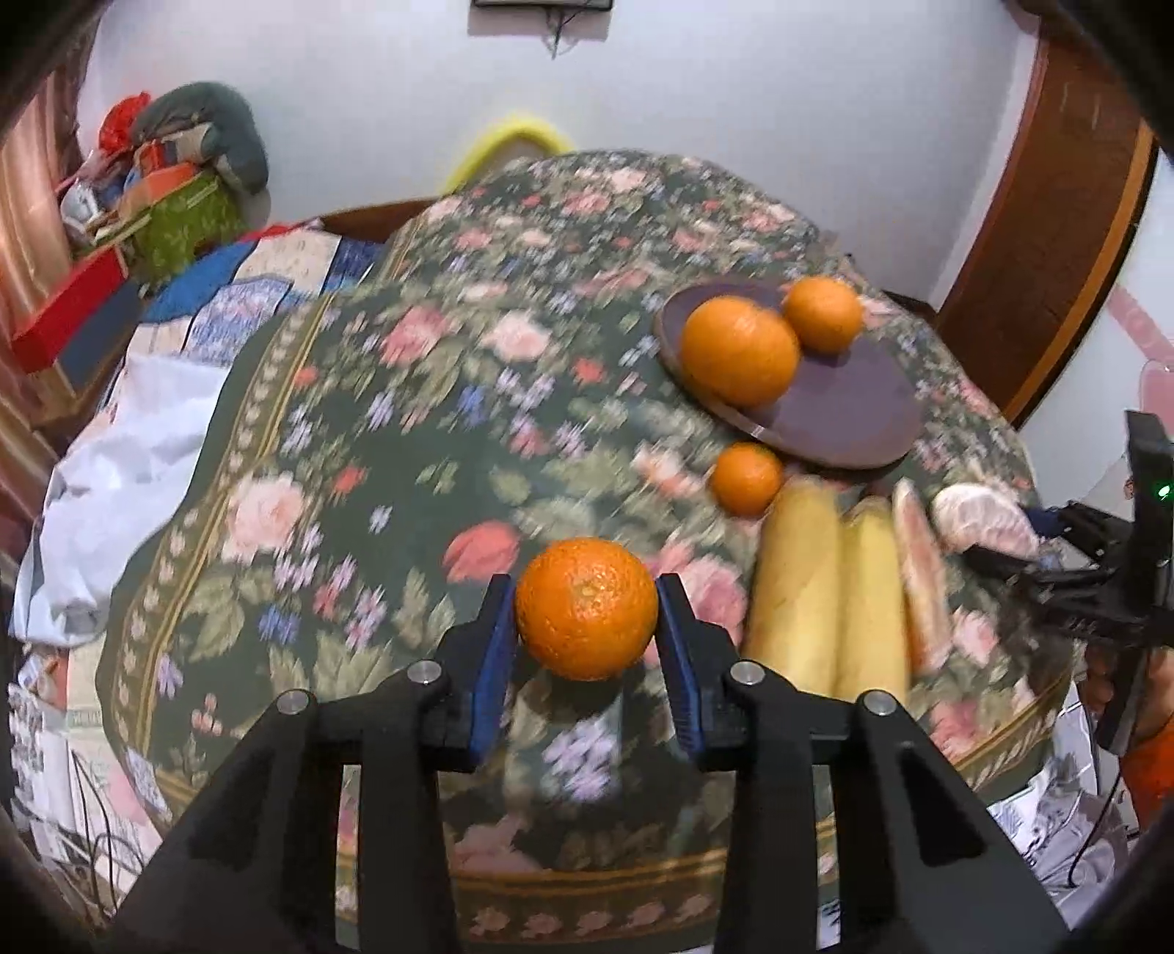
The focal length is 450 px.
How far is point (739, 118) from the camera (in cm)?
111.1
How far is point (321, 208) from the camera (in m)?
1.142
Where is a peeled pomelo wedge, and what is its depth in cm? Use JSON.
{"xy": [972, 514], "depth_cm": 19.3}
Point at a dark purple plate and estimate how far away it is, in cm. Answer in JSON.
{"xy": [850, 409], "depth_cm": 26.6}
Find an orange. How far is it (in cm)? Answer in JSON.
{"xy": [585, 601], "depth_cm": 9.7}
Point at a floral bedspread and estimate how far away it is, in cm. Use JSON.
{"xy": [409, 432], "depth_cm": 21.3}
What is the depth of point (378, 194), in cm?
116.7
